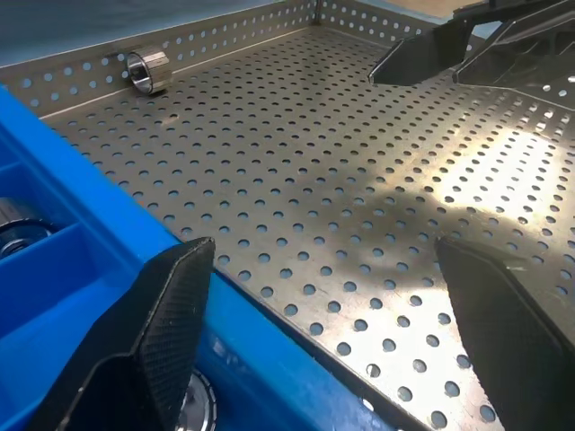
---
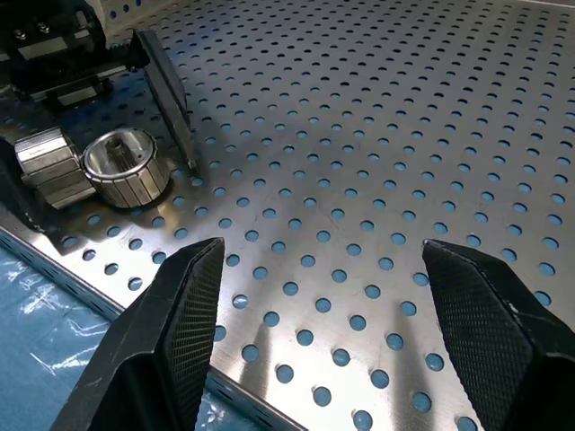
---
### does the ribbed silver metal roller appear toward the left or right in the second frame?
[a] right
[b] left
[b] left

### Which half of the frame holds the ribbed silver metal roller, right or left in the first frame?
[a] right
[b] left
[b] left

